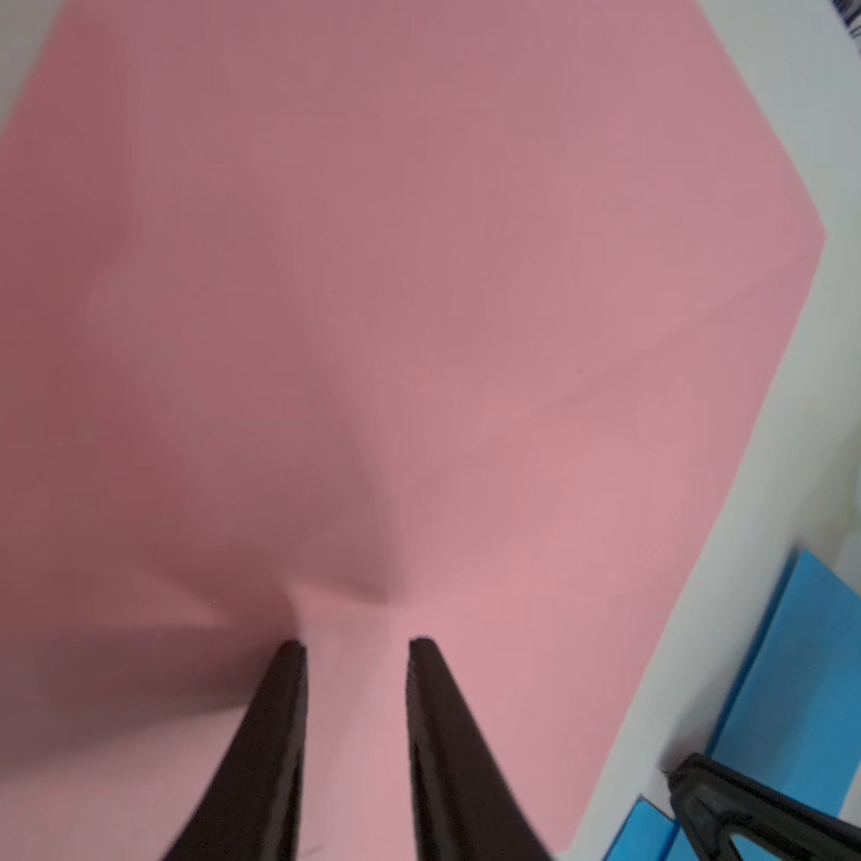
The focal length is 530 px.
The side offset from the fingertips to the pink sheet near 333,367 works out to 5 millimeters to the left.
Aiming the tool tip at the blue paper near 814,687 without moving forward requires 203 millimeters to the right and 139 millimeters down.
Measured in the wrist cam image, the pink sheet near 333,367's vertical distance from the end effector's aim line is 47 millimeters up.
The remaining forward travel before the fingers are even with the blue paper near 814,687 is 90 millimeters.
